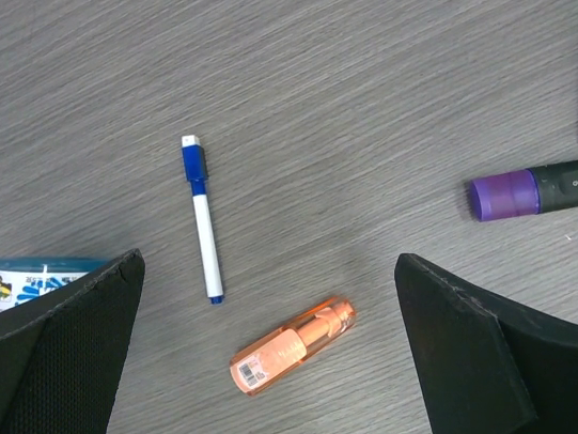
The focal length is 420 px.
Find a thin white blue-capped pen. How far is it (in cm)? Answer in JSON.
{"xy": [192, 152], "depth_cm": 27.3}
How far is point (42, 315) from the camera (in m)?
0.087
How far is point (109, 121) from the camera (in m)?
0.298
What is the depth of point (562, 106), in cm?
25.3
